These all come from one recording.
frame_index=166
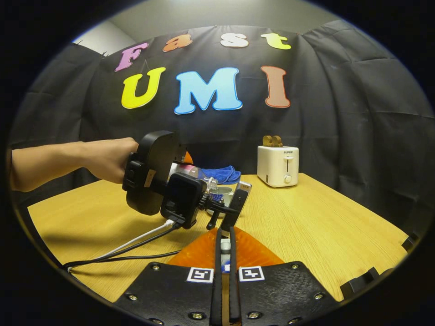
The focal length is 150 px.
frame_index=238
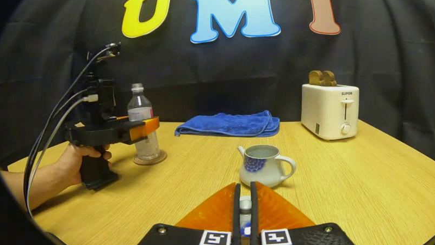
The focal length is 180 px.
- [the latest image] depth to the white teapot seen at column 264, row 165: 24.7 centimetres
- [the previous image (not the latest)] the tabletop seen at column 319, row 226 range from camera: 22.1 centimetres
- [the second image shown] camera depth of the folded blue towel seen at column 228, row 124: 56.9 centimetres
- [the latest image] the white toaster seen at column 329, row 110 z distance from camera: 38.2 centimetres
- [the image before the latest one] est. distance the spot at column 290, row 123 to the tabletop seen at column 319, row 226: 64.6 centimetres
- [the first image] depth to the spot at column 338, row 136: 57.7 centimetres
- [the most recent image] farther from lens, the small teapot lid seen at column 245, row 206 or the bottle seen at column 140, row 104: the bottle
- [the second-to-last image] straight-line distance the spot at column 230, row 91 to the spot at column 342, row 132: 65.9 centimetres
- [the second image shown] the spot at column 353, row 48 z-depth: 49.8 centimetres
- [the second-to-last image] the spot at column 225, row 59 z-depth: 64.2 centimetres
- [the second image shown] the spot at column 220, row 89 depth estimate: 66.4 centimetres
